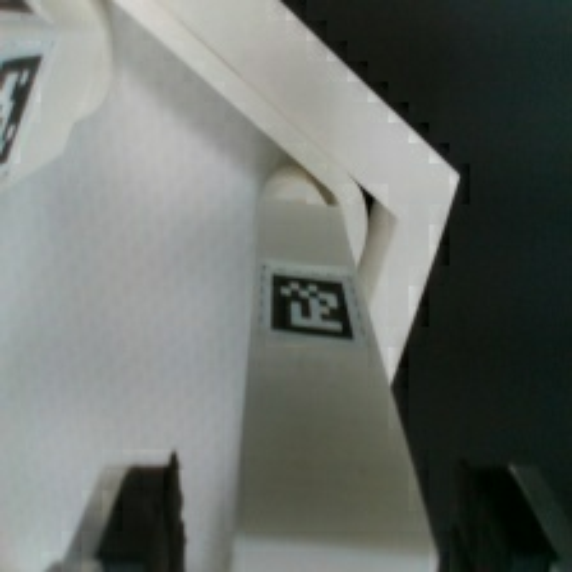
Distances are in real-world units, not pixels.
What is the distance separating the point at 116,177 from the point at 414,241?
0.440ft

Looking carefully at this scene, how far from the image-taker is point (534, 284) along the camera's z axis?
0.716 ft

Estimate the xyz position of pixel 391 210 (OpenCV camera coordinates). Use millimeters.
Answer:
(43, -17, 171)

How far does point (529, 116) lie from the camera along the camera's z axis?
0.201 m

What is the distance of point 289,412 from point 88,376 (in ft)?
0.504

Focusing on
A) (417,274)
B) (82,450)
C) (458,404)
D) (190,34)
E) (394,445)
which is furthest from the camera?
(458,404)

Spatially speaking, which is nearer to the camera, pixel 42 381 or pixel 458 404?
pixel 42 381

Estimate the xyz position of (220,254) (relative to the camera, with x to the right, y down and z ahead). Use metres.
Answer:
(-0.033, -0.008, 0.195)

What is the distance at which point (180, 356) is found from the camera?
0.201 meters

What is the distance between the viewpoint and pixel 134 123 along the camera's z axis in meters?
0.180

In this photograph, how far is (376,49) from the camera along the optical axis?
0.616 ft

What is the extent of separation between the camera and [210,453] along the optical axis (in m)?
0.212

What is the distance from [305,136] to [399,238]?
0.048 metres

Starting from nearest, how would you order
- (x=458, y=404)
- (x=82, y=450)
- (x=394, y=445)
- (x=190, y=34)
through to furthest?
(x=394, y=445) < (x=190, y=34) < (x=82, y=450) < (x=458, y=404)

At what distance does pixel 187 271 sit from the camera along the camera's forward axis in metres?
0.194

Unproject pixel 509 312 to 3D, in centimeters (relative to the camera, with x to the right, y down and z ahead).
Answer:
(11.9, 0.9, 21.9)

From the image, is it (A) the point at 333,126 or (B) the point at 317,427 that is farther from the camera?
(A) the point at 333,126

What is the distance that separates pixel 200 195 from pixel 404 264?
0.311ft

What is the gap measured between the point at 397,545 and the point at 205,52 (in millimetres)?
126

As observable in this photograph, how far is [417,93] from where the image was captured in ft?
0.635

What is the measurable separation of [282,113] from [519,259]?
5.48 inches

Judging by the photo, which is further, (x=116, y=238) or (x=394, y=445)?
(x=116, y=238)

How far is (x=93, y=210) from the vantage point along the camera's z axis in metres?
0.185
